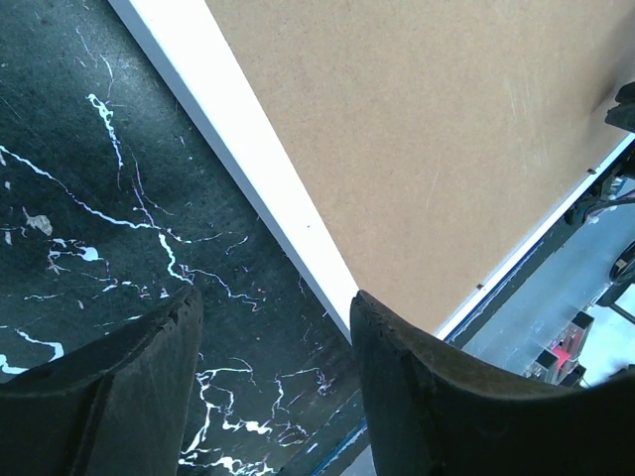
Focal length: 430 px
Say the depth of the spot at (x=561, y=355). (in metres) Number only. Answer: 0.917
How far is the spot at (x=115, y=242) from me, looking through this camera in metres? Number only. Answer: 0.162
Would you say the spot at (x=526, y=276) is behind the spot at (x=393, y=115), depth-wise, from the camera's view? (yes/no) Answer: Yes.
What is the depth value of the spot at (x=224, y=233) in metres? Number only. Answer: 0.196
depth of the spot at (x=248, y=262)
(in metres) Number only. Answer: 0.215
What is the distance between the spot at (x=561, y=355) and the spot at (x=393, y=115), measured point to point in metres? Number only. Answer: 0.907
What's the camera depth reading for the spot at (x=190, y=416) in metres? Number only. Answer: 0.247
